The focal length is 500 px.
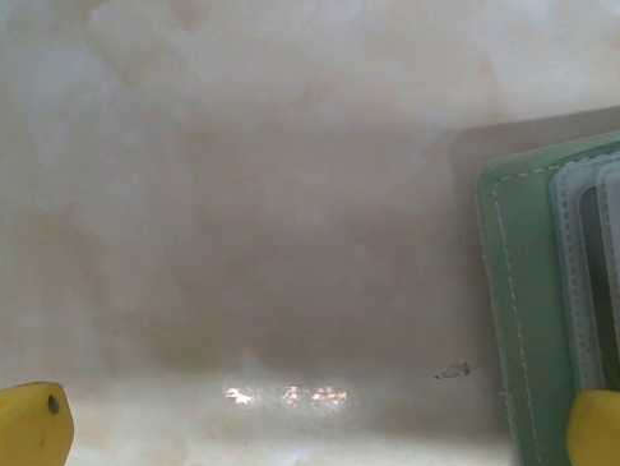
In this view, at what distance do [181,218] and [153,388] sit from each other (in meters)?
0.040

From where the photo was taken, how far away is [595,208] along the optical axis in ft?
0.291

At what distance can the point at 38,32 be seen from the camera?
103 mm

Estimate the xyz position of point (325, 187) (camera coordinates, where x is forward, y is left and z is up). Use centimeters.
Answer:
(10.3, -0.3, 0.9)

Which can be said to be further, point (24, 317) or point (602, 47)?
point (24, 317)

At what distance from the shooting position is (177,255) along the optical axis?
0.356 ft

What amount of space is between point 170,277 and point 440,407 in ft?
0.214

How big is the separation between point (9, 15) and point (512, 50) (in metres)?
0.102

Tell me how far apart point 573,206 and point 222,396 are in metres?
0.082

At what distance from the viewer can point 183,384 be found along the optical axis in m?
0.114

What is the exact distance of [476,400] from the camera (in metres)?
0.108

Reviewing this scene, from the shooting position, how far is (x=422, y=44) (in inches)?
3.80

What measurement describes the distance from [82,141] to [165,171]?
19 mm

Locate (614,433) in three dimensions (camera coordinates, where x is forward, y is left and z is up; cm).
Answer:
(8.1, -5.0, -3.3)

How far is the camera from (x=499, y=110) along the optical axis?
9.7 cm

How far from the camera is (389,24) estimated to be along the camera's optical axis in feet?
0.317

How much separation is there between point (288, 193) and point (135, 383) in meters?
0.056

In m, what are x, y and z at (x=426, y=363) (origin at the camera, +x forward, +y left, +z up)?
(0.107, -0.025, -0.028)

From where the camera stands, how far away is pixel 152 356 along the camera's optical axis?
11.3cm
